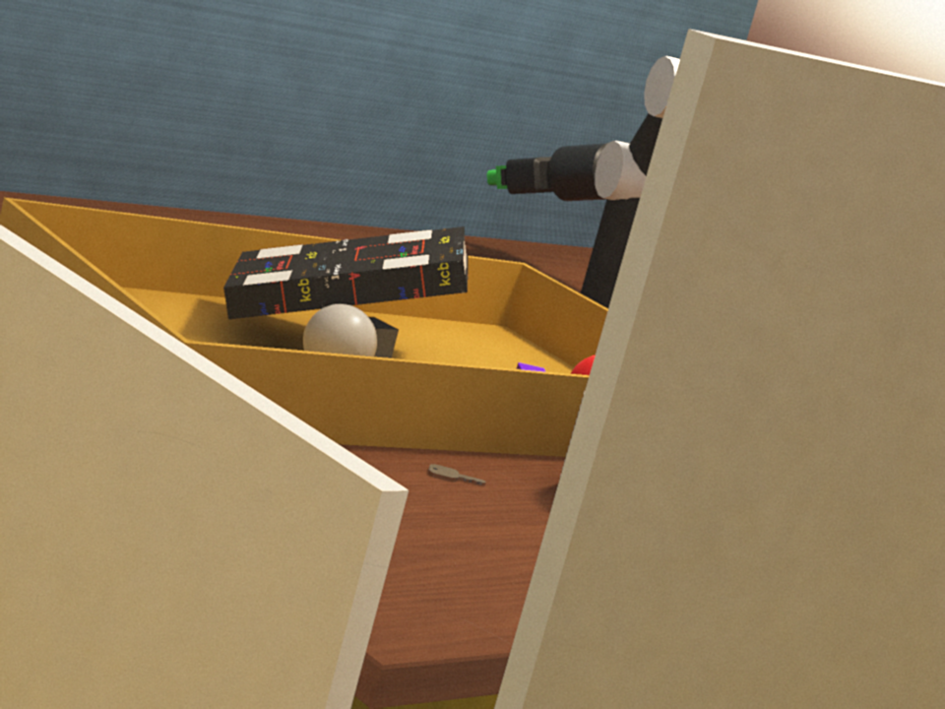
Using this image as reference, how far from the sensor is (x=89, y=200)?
2.250m

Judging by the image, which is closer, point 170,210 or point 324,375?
point 324,375

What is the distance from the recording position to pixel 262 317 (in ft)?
6.329

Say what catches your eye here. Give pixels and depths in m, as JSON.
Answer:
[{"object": "book", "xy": [347, 273], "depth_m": 1.785}, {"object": "key", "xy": [451, 475], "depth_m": 1.596}]

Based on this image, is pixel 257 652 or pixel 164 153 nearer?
pixel 257 652

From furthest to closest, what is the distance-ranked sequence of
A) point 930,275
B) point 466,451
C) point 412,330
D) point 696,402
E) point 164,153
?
point 164,153 → point 412,330 → point 466,451 → point 930,275 → point 696,402

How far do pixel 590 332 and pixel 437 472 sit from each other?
0.495 metres

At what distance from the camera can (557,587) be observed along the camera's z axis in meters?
1.079

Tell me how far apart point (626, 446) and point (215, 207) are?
137.3 cm

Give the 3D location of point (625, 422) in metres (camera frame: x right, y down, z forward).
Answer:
(0.083, 0.037, 1.067)

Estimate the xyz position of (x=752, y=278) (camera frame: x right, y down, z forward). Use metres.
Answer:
(0.155, -0.042, 1.092)

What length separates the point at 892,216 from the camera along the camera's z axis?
3.787ft

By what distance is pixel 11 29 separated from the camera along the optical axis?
211.9 cm

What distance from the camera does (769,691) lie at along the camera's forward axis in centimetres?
124.7

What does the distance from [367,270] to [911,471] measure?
0.662 metres

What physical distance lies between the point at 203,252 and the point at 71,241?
0.454 ft

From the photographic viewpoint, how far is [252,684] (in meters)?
1.221

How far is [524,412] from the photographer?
1703mm
